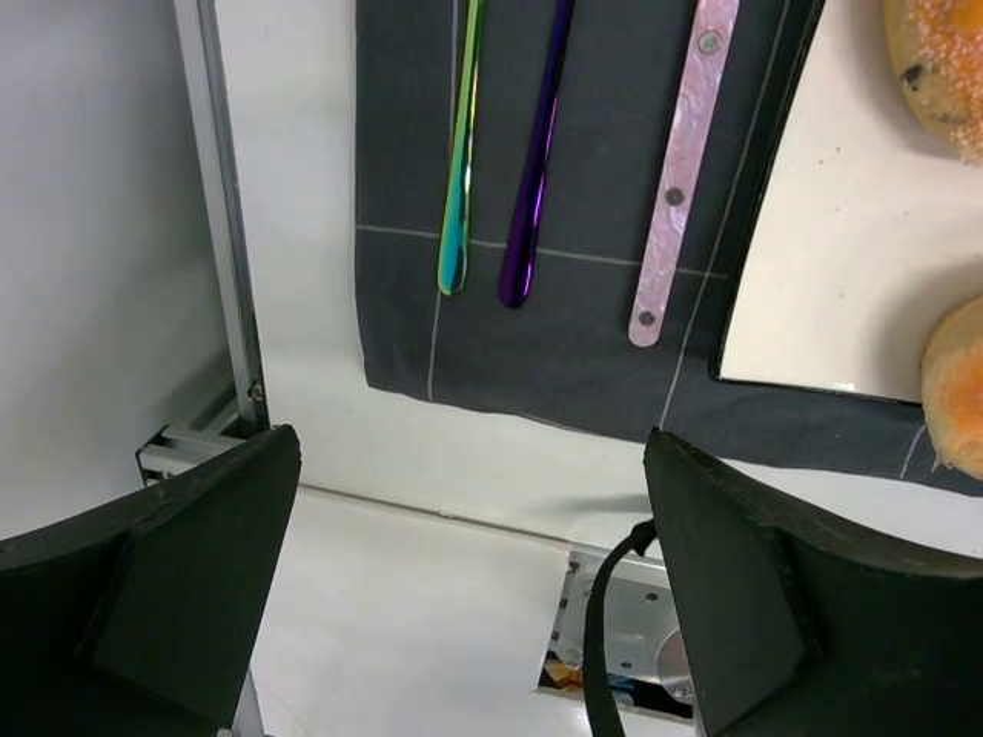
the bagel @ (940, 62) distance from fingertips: 149 millimeters.
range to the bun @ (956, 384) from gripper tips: 153 millimeters.
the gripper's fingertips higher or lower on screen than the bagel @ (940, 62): Lower.
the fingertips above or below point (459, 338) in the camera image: Below.
